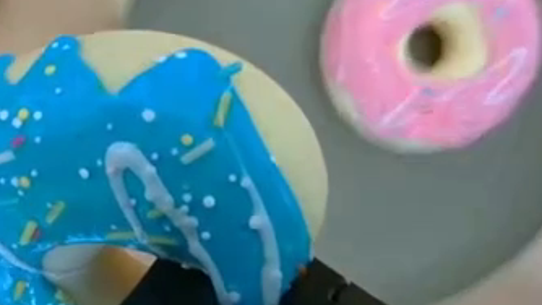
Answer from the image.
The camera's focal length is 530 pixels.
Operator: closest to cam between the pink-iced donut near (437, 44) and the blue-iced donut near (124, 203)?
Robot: blue-iced donut
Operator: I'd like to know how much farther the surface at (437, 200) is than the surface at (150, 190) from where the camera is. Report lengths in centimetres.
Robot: 17.1
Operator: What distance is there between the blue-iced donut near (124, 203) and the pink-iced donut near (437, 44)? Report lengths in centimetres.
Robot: 18.3
